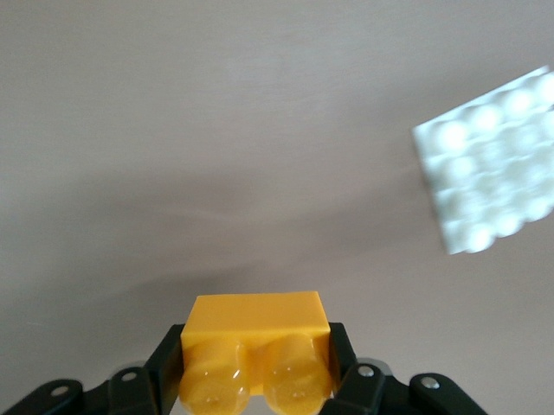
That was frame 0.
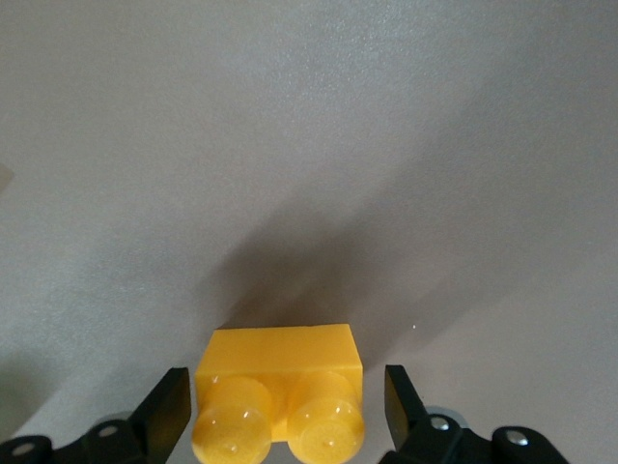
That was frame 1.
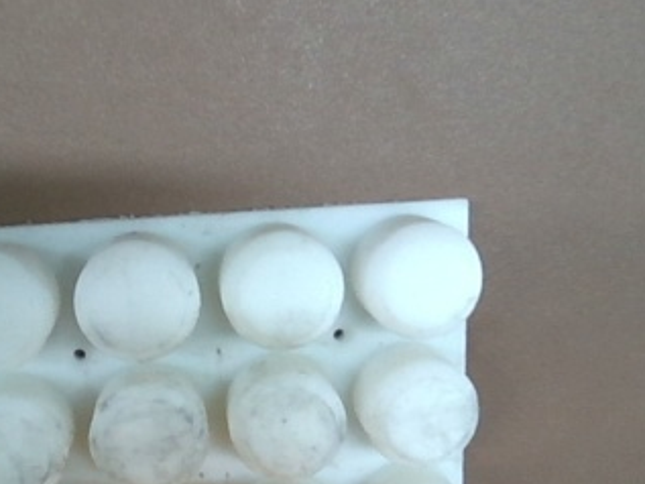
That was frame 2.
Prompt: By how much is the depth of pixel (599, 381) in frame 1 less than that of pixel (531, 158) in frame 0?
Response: 10.2 centimeters

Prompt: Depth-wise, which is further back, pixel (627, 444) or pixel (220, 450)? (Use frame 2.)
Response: Pixel (627, 444)

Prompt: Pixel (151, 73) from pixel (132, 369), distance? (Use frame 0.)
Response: 19.3 centimeters

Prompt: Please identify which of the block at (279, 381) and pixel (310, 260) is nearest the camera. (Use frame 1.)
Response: The block at (279, 381)

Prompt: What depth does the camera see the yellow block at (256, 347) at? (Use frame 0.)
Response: 13.8 centimeters

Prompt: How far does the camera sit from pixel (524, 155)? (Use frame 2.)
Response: 20.4 centimeters

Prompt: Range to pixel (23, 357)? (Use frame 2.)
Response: 16.4 centimeters

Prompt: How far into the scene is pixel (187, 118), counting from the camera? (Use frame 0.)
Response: 24.2 centimeters

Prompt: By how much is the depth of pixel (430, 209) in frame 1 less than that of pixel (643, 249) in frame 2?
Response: 4.8 centimeters

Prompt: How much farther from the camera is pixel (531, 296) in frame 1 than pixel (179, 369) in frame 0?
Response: 3.7 centimeters

